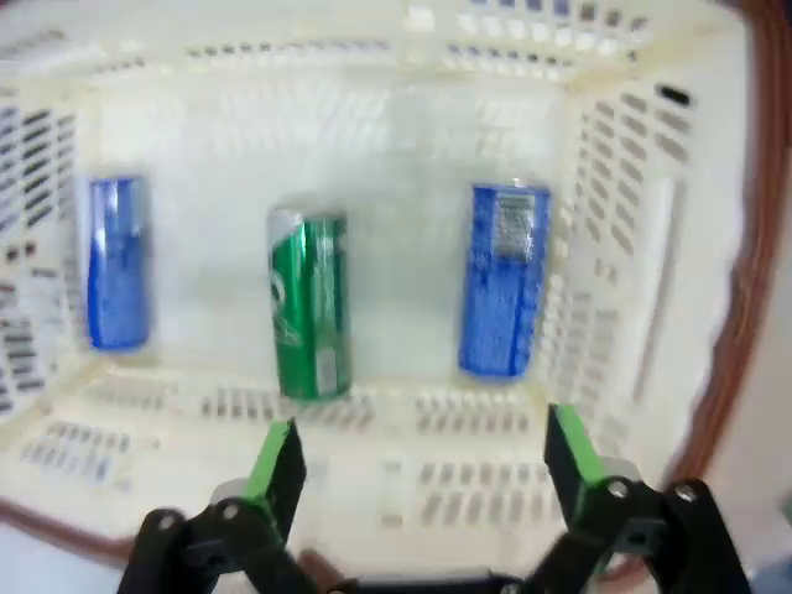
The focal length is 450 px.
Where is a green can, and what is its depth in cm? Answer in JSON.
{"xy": [309, 281], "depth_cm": 27.5}
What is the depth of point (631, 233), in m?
0.195
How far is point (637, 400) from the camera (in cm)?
17.8
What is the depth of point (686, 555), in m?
0.069
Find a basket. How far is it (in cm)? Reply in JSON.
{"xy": [369, 105], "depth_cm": 28.1}
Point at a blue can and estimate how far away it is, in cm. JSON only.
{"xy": [507, 256], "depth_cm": 26.9}
